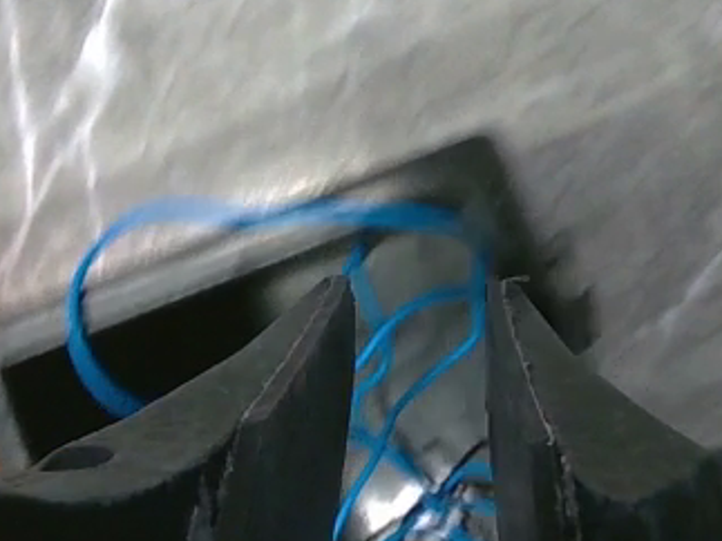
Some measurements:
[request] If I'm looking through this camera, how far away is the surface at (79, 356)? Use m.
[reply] 0.184 m from the camera.
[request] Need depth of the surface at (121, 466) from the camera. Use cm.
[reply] Its depth is about 7.6 cm.
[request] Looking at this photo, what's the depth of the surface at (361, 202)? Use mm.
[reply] About 176 mm.
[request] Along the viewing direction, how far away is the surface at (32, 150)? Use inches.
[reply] 10.5 in or so.
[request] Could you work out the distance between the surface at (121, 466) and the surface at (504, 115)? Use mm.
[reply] 174 mm
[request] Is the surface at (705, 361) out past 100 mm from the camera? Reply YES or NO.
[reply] YES
